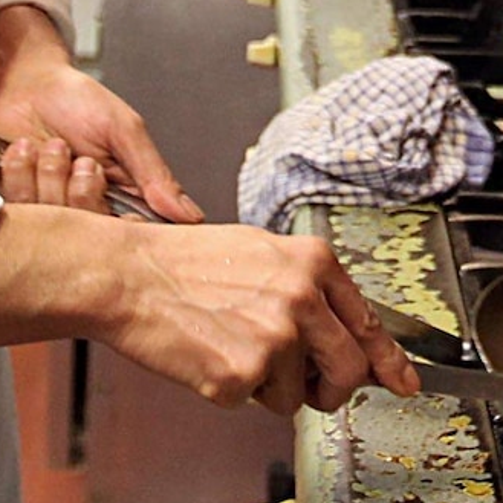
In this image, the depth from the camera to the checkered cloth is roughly 1.45 metres.
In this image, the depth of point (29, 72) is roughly 1.53 metres.
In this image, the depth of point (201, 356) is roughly 1.15 metres.
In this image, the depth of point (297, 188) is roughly 1.46 metres.
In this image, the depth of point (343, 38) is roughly 1.69 metres.
